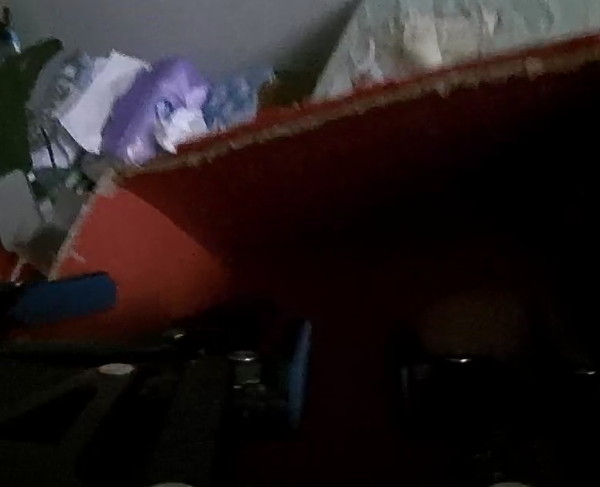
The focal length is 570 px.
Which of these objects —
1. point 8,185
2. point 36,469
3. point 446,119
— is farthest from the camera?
point 8,185

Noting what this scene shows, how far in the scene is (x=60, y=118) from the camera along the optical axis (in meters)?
0.64

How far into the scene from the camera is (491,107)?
16.2 centimetres

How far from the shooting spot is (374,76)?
446 mm

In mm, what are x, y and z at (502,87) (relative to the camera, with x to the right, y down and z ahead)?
(58, -44, 154)

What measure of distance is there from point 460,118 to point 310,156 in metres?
0.06

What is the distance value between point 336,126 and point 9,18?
84.6cm

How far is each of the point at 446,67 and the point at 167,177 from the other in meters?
0.15

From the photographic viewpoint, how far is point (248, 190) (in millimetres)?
254

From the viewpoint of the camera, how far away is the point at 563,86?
144 mm

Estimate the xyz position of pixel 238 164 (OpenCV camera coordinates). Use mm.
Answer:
(-26, -32, 237)

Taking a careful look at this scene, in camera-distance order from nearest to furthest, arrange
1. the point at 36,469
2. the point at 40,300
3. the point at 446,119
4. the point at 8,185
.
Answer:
the point at 36,469 → the point at 446,119 → the point at 40,300 → the point at 8,185

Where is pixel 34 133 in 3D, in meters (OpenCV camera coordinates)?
(-0.313, -0.121, 0.616)

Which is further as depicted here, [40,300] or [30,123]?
[30,123]

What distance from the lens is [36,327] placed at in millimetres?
217

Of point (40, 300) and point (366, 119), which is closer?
point (366, 119)

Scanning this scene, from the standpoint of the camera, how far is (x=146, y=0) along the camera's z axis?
69.7 centimetres

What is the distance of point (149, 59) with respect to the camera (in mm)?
794

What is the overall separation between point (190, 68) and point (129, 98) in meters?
0.08

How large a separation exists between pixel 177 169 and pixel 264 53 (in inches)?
19.47

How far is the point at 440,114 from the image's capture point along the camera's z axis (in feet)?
0.57
